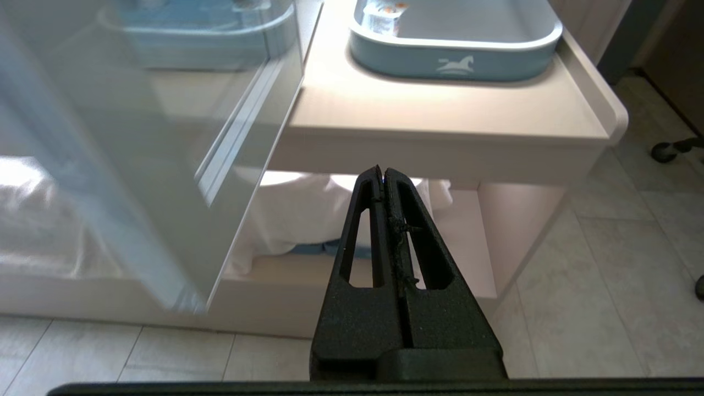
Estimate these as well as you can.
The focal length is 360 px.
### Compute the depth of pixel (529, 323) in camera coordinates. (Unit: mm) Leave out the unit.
1232

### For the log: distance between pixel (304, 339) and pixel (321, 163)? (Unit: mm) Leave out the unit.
835

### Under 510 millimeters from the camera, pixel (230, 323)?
Nope.

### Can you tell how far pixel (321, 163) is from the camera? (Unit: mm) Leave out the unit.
548

